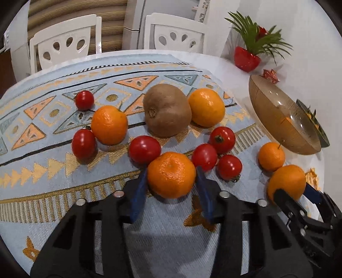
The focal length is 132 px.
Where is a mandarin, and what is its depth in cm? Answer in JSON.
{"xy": [171, 174], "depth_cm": 10.0}
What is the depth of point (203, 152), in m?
0.128
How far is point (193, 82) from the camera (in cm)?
25.9
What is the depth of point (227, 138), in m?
0.141
